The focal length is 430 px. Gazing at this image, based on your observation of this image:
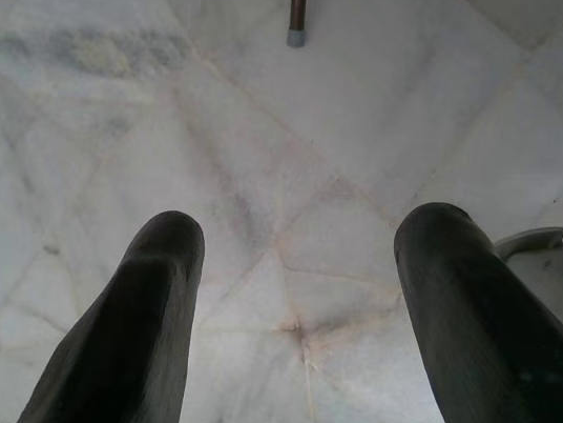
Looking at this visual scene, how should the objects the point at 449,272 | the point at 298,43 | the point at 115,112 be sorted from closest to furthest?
the point at 449,272, the point at 298,43, the point at 115,112

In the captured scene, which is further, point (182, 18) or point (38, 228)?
point (38, 228)

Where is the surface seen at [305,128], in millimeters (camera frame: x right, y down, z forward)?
(34, -118, 615)

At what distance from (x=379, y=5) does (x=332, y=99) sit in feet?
0.47

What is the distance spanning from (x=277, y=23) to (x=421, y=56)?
20.6 centimetres

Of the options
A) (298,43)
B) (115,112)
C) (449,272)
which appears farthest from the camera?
(115,112)

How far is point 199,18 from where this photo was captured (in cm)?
64.0

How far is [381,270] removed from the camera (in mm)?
605

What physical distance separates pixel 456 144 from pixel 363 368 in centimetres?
33.9

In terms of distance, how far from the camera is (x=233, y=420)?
66.5 cm

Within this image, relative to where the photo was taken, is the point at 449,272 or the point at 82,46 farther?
the point at 82,46

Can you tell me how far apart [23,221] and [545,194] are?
81.0 centimetres

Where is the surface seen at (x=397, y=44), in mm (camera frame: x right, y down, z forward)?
(158, -226, 584)

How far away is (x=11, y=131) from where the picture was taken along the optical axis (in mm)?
726

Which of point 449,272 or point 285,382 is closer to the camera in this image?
point 449,272

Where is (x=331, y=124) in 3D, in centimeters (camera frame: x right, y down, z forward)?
(7.0, -12.2, 60.7)

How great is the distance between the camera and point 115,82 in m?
0.67

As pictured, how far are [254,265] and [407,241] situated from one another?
0.56 metres

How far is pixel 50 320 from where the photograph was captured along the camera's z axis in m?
0.73

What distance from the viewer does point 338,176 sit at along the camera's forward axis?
0.61 m

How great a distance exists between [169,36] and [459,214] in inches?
25.68

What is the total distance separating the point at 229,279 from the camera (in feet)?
2.14

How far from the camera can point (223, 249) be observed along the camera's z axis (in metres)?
0.65
